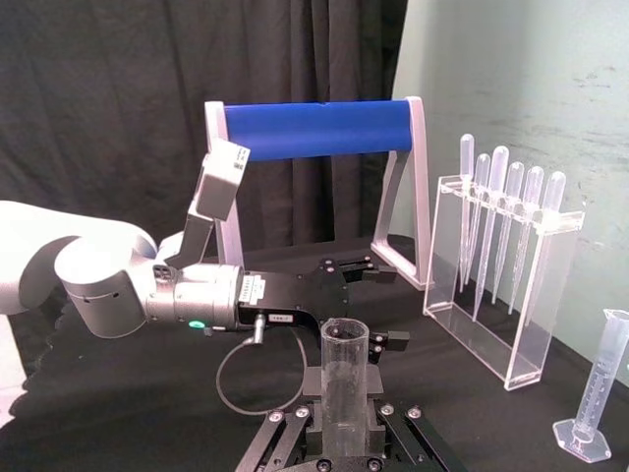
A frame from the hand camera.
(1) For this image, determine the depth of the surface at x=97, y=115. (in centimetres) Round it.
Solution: around 102 centimetres
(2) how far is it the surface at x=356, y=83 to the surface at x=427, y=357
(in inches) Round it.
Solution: around 23 inches
